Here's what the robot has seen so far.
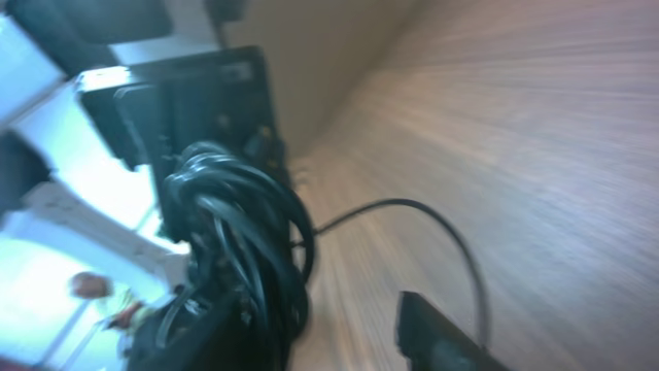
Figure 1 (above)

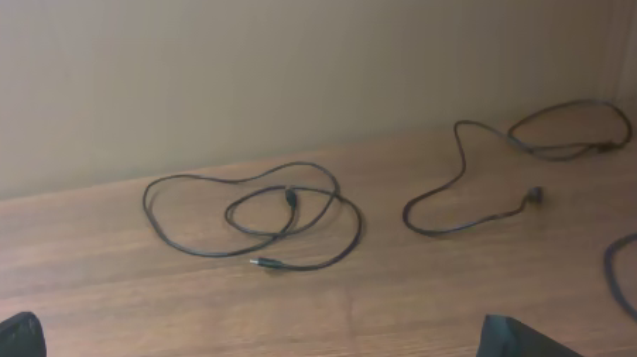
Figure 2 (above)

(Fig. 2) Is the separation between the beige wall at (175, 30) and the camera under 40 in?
yes
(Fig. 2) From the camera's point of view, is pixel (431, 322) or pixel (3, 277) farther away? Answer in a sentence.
It's pixel (3, 277).
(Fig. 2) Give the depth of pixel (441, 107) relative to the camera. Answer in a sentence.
That's 25.9 in.
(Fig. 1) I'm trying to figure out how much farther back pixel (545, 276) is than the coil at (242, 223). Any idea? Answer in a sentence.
The gap is 5.8 in.
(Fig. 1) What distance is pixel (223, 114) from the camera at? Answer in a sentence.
I'd estimate 6.6 in.
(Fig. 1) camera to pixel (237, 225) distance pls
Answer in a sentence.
The depth is 3.9 in.
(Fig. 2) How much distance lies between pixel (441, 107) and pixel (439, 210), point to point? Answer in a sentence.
My estimate is 9.1 in.
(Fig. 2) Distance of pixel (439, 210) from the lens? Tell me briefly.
18.6 in or so.
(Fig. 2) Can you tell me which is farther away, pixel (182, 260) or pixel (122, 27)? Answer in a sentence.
Pixel (122, 27) is further away.
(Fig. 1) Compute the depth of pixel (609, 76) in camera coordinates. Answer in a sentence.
It's about 11.7 in away.
